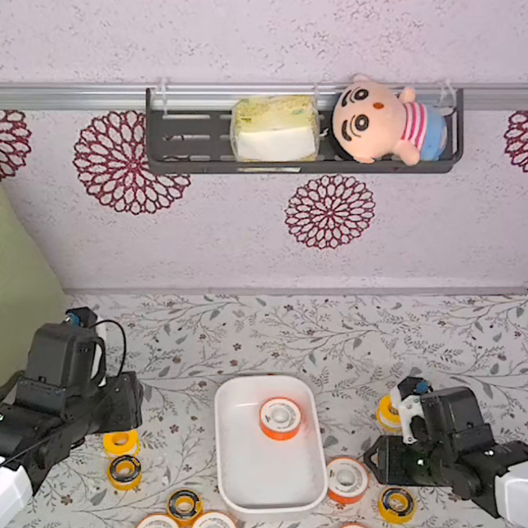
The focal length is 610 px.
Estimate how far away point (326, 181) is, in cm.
110.7
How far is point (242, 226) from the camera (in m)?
1.177
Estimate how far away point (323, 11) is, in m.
0.873
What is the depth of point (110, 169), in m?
1.080
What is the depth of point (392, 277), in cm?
128.1
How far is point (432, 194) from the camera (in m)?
1.128
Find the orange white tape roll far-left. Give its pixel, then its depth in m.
(279, 418), 1.033 m
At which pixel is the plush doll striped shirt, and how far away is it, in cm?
(371, 122), 86.1 cm
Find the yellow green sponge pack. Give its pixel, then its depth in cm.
(263, 129), 92.0 cm
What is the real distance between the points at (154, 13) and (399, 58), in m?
0.375
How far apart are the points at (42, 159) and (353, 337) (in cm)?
65.2
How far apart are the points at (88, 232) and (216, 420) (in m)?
0.470
